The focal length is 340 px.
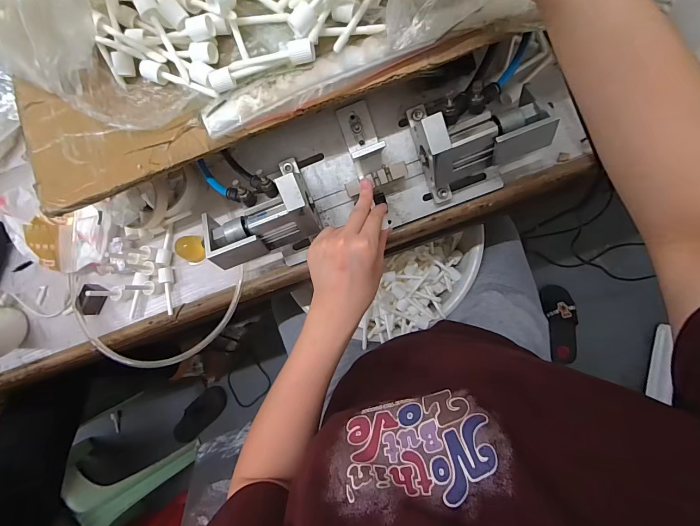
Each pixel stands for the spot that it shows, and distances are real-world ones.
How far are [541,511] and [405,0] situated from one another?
376mm

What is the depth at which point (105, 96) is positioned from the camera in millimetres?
352

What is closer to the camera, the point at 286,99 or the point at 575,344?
the point at 286,99

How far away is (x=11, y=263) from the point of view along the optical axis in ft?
1.65

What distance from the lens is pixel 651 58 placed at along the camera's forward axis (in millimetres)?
205

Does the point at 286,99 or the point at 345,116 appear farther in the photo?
the point at 345,116

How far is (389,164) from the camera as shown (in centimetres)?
40.8

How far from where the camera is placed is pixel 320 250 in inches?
12.96

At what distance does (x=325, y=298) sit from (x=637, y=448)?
0.796ft

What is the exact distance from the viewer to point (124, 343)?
46.6 cm

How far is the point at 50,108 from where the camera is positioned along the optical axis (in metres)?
0.36

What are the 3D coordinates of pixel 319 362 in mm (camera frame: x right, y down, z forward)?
(-30, 97, 331)

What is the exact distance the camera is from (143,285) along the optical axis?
1.475 ft

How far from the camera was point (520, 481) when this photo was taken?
20.7 centimetres

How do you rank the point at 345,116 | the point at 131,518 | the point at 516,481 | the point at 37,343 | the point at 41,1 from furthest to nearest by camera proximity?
the point at 131,518 → the point at 37,343 → the point at 345,116 → the point at 41,1 → the point at 516,481

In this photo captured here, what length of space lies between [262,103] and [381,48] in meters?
0.12

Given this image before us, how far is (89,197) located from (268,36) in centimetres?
24.8

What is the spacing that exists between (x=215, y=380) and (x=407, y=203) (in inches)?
40.86

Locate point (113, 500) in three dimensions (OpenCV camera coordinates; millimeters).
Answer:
(-625, 624, 881)

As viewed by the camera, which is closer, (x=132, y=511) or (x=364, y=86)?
(x=364, y=86)

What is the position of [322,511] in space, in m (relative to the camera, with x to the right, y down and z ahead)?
(-0.019, 0.172, 0.237)

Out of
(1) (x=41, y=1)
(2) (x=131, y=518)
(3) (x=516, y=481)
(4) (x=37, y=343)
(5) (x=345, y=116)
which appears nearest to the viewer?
(3) (x=516, y=481)

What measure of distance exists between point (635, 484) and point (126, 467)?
1.76m
